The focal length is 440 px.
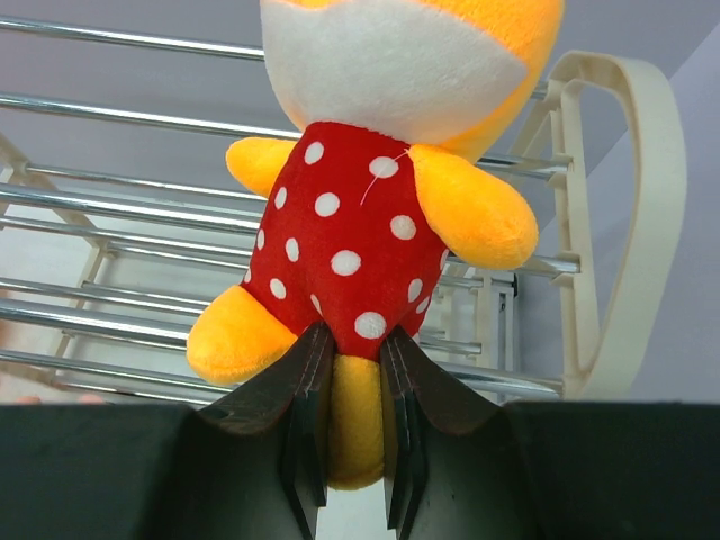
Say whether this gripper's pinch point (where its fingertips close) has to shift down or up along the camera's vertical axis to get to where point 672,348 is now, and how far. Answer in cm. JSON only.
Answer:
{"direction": "down", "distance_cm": 3.9}

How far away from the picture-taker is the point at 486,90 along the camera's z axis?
4.72 inches

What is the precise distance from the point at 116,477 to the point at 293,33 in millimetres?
123

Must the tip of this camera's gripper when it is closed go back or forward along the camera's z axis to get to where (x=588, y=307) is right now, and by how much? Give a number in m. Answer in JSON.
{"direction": "forward", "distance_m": 0.041}

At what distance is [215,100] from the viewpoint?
17.10 inches

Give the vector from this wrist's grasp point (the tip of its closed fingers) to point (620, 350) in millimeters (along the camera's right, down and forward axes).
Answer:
(98, 11, 10)

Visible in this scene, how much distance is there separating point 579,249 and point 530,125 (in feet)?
0.352

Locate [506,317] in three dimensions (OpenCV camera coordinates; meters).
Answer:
(0.198, 0.066, 0.589)

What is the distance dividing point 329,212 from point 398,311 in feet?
0.114

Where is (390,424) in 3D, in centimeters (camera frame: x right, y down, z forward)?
(0.7, 3.4, 9.7)

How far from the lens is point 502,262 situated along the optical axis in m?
0.111

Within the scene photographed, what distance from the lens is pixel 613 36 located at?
1.064 feet

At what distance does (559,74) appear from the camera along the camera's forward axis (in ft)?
0.795

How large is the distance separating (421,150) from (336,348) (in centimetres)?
6.3

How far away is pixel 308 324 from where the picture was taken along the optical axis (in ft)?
0.468

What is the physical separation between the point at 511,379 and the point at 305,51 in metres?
0.149

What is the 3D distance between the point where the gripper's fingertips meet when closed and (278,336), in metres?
0.025

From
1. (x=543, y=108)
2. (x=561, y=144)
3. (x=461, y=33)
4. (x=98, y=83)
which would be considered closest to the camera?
(x=461, y=33)

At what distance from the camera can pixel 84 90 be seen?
0.448 metres

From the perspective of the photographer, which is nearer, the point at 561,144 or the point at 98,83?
the point at 561,144

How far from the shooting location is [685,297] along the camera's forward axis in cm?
31.1

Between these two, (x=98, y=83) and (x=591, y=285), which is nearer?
(x=591, y=285)

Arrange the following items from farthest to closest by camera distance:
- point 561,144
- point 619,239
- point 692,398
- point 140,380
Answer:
1. point 140,380
2. point 619,239
3. point 692,398
4. point 561,144

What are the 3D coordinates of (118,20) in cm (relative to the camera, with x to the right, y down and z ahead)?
(-19.1, -19.8, 35.0)

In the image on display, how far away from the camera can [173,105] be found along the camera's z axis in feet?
1.475

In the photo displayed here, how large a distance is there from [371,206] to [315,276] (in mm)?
26

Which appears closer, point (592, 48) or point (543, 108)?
point (543, 108)
